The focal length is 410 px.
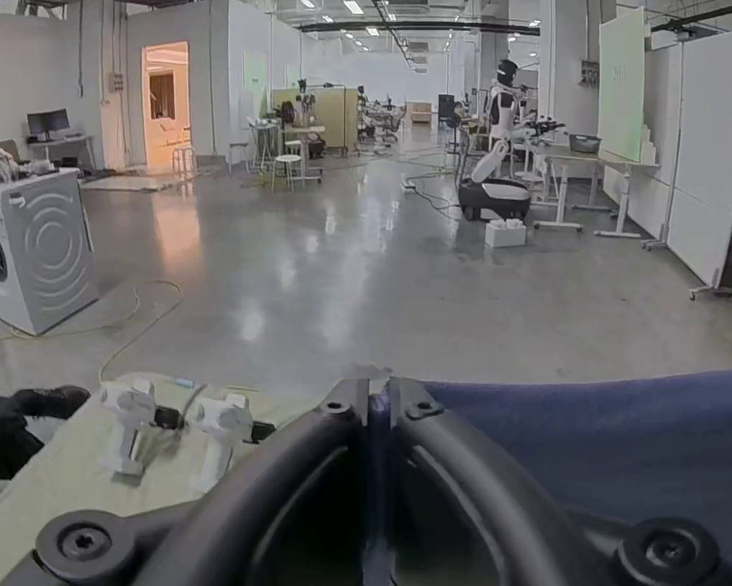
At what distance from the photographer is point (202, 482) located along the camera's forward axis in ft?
2.215

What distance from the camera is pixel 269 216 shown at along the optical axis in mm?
4104

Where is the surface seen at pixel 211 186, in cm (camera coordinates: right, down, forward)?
(-219.6, -143.3, 537.0)

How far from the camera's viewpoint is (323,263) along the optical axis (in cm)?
304.6

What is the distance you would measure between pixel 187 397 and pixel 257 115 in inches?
263.45

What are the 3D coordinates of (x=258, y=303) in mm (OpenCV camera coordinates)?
(-654, 79, 2459)

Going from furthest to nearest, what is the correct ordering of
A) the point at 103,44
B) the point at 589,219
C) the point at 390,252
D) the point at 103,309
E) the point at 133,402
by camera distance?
the point at 103,44 → the point at 589,219 → the point at 390,252 → the point at 103,309 → the point at 133,402

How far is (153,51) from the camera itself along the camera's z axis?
5674mm

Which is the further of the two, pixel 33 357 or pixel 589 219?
pixel 589 219

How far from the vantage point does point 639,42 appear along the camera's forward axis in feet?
8.431

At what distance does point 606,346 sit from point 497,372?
25.70 inches

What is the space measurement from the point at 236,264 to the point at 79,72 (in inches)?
220.90

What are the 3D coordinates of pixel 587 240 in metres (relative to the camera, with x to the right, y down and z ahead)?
(1.992, -0.403, 3.307)

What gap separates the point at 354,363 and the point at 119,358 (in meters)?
1.177

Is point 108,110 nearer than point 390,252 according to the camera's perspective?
No

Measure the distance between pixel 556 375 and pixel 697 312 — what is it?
1.266 metres

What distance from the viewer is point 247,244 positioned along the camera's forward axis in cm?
338.4

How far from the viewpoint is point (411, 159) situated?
628.2 centimetres

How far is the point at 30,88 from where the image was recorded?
446.1 centimetres

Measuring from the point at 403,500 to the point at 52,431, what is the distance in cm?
109.5

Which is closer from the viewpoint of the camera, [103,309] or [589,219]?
[103,309]

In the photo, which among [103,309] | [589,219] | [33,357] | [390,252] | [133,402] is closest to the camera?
[133,402]

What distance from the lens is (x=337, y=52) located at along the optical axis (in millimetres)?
6121
